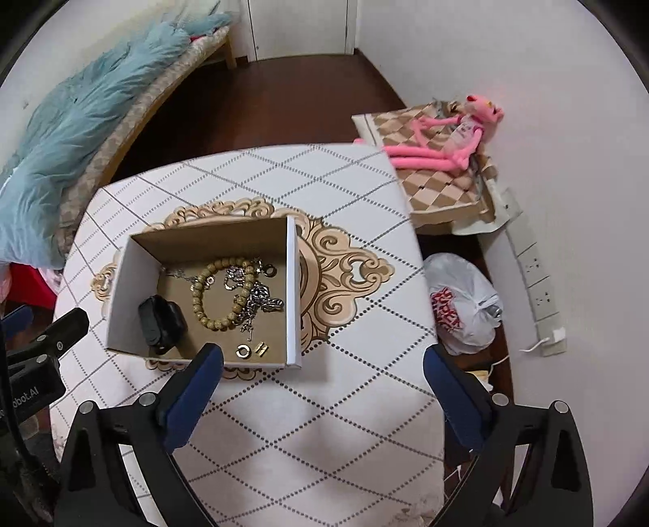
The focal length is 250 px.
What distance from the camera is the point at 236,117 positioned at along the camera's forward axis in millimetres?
1119

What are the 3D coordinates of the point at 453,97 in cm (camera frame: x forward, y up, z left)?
(63.0, 63.8, -46.8)

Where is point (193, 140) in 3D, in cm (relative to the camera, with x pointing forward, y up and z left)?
(104.8, 71.4, 68.0)

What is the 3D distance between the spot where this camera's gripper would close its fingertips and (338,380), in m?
0.11

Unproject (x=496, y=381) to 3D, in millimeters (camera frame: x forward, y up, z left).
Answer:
(567, -316, -522)

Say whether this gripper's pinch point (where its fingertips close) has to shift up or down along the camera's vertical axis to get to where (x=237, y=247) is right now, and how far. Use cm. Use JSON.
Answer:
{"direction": "up", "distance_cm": 6.6}

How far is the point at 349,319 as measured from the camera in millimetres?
244

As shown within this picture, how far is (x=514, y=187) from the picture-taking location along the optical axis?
0.49 m

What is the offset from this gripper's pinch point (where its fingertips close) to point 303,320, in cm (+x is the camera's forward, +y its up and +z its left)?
(11.3, -0.7, 2.0)

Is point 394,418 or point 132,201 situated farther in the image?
point 132,201

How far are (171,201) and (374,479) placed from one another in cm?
43.1

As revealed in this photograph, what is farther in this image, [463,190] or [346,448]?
[463,190]

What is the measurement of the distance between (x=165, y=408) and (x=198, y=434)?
0.631 feet

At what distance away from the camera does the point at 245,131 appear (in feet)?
3.47

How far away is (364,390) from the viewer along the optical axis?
216 mm

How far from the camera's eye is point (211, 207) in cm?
30.0

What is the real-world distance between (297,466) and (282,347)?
0.12 meters

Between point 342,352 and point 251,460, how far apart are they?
0.472ft

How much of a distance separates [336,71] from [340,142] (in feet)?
3.19

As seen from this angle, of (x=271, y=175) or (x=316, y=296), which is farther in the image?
(x=271, y=175)

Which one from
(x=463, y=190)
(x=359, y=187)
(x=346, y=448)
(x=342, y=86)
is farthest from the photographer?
(x=342, y=86)

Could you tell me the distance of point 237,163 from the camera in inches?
13.06

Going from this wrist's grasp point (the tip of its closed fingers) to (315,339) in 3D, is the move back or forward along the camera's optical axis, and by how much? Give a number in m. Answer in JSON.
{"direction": "forward", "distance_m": 0.106}

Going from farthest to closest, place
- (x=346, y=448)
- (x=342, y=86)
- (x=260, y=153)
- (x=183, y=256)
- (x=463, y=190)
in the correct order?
(x=342, y=86), (x=463, y=190), (x=260, y=153), (x=183, y=256), (x=346, y=448)

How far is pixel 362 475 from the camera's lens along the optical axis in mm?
181

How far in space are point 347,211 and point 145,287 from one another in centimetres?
25.3

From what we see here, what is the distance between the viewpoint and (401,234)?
28.1 centimetres
